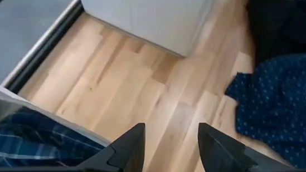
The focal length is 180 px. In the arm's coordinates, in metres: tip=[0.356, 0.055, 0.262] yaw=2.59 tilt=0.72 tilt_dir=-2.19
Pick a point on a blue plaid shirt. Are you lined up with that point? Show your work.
Blue plaid shirt: at (26, 146)
Where the gripper would land, going straight down: (155, 158)
Error right in the image ≈ -0.207 m
Error up in the image ≈ 0.012 m
Image right, in the arm's axes = (cos(yaw), sin(yaw)) = (cos(2.59), sin(2.59)) = (-0.852, 0.524)
Image up, in the arm's axes = (-sin(yaw), cos(yaw)) = (-0.524, -0.852)
Move = error right · image right + error up · image up = -0.207 · (-0.852, 0.524) + 0.012 · (-0.524, -0.852) = (0.170, -0.119) m
New position = tip + move = (0.356, 0.055) + (0.170, -0.119) = (0.526, -0.064) m
Distance to move = √(0.170² + (-0.119)²) = 0.208 m
Lined up (within 0.02 m)? 0.208 ≥ 0.02, so no
